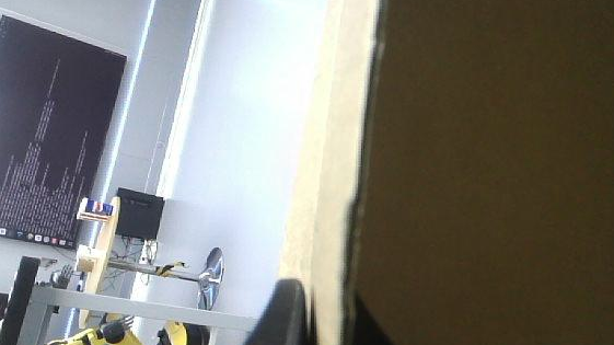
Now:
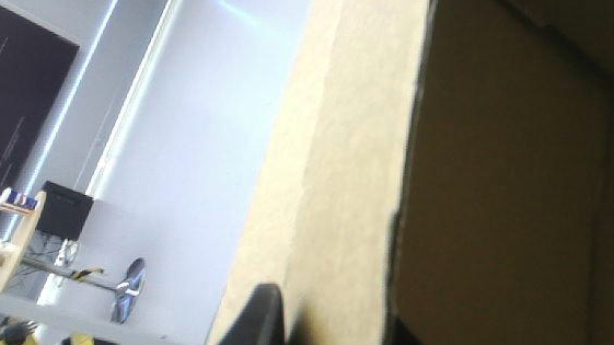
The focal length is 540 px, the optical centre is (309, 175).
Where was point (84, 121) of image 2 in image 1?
[143, 127]
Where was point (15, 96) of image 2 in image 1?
[77, 114]
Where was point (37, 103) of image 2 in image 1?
[97, 117]
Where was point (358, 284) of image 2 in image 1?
moved
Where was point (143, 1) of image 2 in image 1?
[179, 1]
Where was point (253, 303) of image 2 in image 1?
on the gripper
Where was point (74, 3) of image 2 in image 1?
[115, 15]
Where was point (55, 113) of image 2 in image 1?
[115, 124]
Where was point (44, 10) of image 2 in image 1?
[89, 27]
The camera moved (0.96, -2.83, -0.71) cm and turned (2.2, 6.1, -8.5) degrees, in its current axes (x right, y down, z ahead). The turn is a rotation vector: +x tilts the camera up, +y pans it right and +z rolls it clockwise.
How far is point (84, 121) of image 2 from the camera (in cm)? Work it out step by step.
Match in image 1: (143, 127)
Lens distortion: small
With the camera's turn undone = (143, 127) rotated by (-2.2, -6.1, 8.5) degrees = (86, 117)
Shift in y = 117 − 121 = -4 px, too small to triangulate
Estimated depth ≈ 412.0 cm
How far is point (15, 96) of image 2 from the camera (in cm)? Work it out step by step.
Match in image 1: (77, 114)
Lens distortion: small
With the camera's turn undone = (77, 114) rotated by (-2.2, -6.1, 8.5) degrees = (18, 93)
Shift in x = 18 − 15 = 3 px, too small to triangulate
Estimated depth ≈ 394.0 cm
